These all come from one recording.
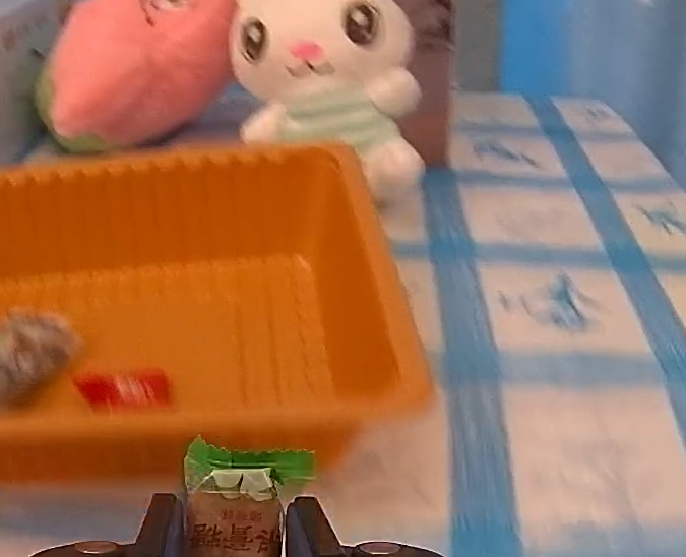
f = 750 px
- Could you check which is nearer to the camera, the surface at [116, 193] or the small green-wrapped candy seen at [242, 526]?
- The small green-wrapped candy seen at [242, 526]
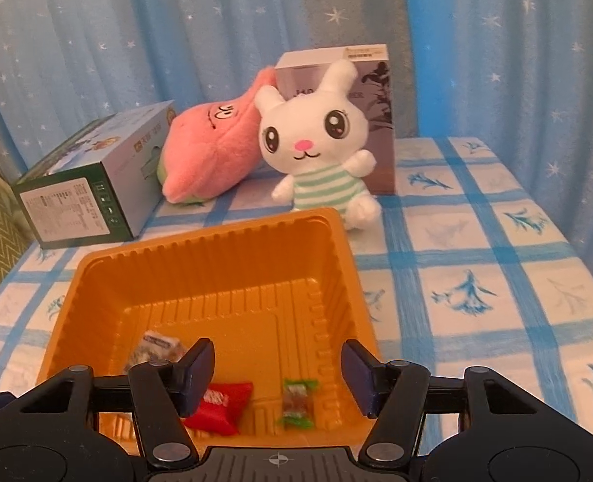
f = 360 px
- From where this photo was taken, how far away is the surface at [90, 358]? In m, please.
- About 0.292 m
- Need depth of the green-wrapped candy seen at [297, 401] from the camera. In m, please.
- About 0.251 m
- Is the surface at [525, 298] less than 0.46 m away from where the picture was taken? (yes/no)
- Yes
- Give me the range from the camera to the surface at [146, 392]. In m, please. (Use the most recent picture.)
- About 0.075 m
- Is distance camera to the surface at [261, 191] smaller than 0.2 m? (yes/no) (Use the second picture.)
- No
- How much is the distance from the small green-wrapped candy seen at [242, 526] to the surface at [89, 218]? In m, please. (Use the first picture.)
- About 0.332 m
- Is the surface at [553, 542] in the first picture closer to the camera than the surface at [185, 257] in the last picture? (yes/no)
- Yes
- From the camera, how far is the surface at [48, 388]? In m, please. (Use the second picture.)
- About 0.068 m
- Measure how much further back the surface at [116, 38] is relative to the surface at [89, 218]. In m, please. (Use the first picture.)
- About 0.127 m
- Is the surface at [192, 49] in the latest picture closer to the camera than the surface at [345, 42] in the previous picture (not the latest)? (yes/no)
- No
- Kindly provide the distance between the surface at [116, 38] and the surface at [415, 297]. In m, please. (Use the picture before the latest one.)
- About 0.316 m
